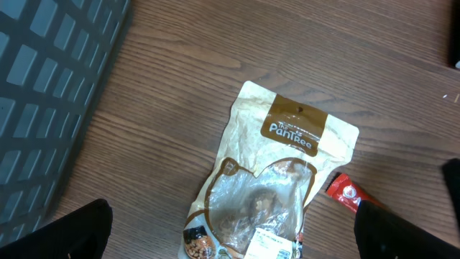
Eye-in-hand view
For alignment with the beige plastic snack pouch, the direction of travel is right.
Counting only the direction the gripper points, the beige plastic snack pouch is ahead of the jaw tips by 16.4 cm.
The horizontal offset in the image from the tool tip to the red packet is 14.2 cm right.
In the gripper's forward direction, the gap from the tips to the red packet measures 15.7 cm.
